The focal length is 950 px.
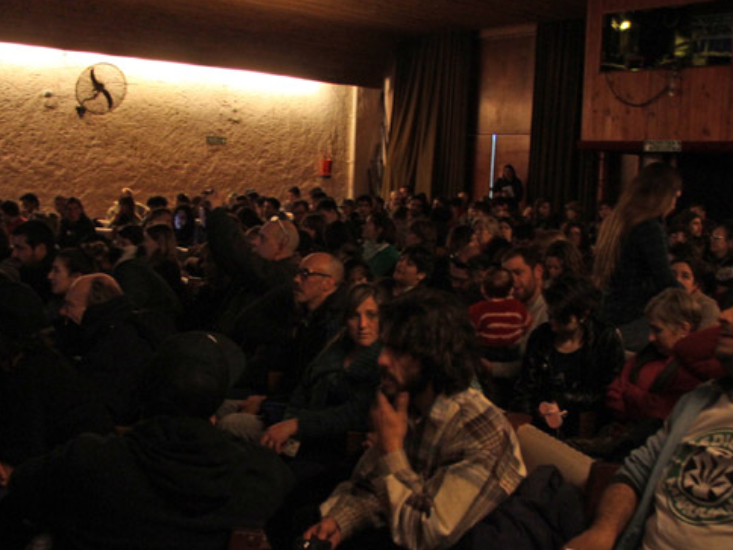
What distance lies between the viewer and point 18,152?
14.4 m

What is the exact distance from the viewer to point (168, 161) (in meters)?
15.8

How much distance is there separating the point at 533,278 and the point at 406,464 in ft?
8.35

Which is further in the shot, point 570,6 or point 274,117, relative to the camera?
point 274,117

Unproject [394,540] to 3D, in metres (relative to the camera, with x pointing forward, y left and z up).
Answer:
(2.40, -0.07, -0.68)

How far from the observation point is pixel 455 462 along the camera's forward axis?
8.07 ft

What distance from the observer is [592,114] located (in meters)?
11.9

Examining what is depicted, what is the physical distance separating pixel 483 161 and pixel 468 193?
22.5 inches

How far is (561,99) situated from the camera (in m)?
13.9

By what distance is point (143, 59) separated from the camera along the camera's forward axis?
49.4 ft

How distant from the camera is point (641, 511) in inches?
91.5

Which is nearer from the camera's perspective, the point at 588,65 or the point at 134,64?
the point at 588,65

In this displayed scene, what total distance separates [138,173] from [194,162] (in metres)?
1.04

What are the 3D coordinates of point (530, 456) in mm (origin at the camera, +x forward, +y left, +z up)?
(2758, -478, -530)

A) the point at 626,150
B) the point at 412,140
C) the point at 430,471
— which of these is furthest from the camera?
the point at 412,140

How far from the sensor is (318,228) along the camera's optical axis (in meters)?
8.42

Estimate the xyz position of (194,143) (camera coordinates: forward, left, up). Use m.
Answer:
(16.03, 2.92, 2.23)

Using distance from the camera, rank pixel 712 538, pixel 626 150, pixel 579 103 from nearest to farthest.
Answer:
pixel 712 538, pixel 626 150, pixel 579 103

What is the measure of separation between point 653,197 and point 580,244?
4680 millimetres

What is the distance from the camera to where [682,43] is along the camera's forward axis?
426 inches

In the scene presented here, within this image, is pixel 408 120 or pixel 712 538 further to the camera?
pixel 408 120

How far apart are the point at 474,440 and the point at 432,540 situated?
28 cm

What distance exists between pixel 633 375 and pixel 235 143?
538 inches
